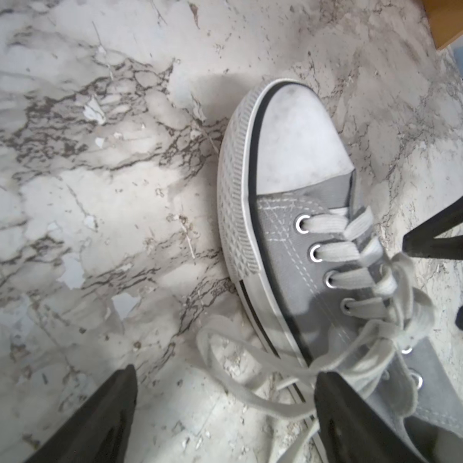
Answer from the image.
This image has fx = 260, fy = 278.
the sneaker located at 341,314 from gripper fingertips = 6.8 centimeters.
